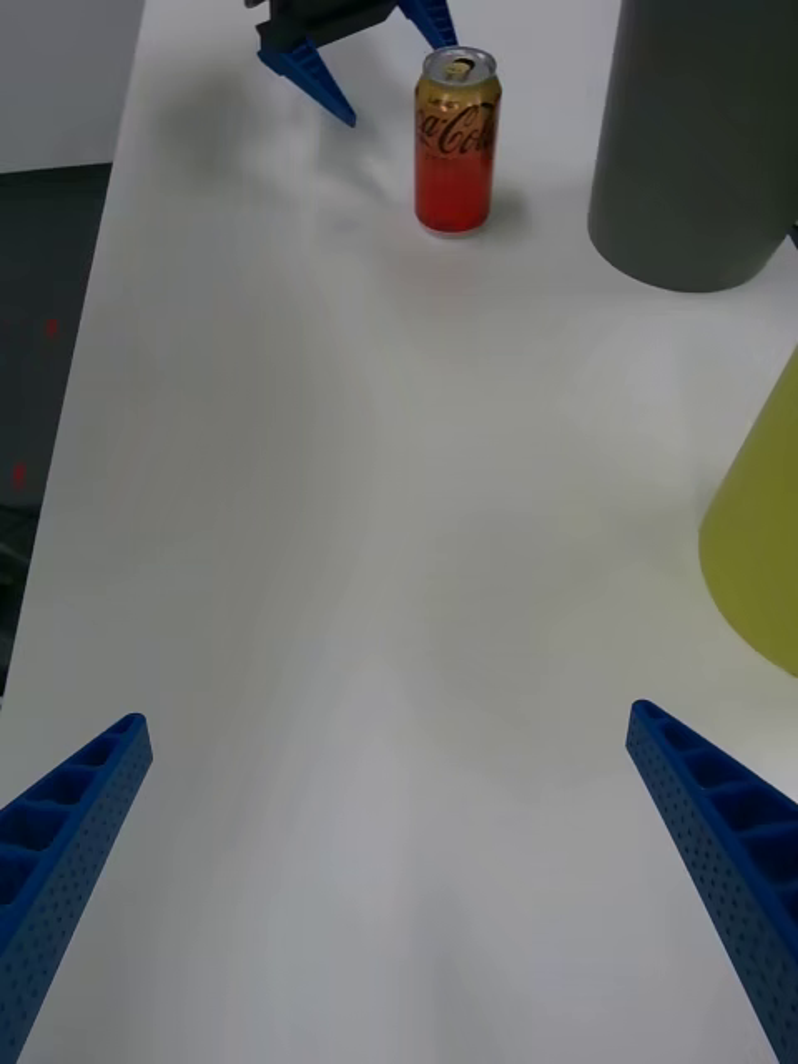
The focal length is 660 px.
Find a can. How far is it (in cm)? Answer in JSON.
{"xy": [456, 102], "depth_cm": 44.0}
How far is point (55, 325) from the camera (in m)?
1.596
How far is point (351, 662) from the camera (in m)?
0.359
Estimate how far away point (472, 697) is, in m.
0.353
